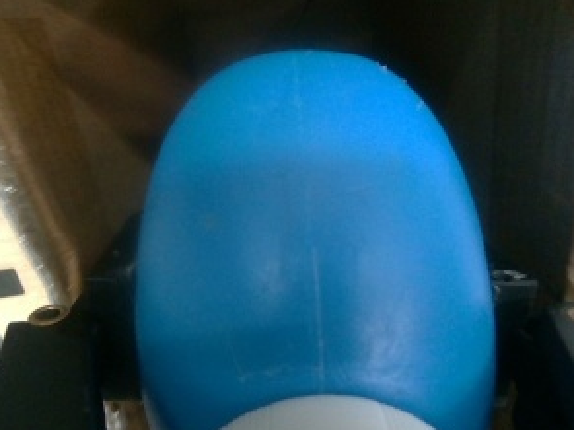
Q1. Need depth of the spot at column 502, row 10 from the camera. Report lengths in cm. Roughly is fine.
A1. Roughly 7 centimetres.

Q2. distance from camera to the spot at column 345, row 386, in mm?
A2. Roughly 61 millimetres.

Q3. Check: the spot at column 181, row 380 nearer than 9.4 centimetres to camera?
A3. Yes.

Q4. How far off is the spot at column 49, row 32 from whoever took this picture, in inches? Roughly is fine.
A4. Roughly 3 inches.

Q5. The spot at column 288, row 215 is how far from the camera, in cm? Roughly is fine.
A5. Roughly 7 centimetres.

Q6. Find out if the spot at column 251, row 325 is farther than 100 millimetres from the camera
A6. No.

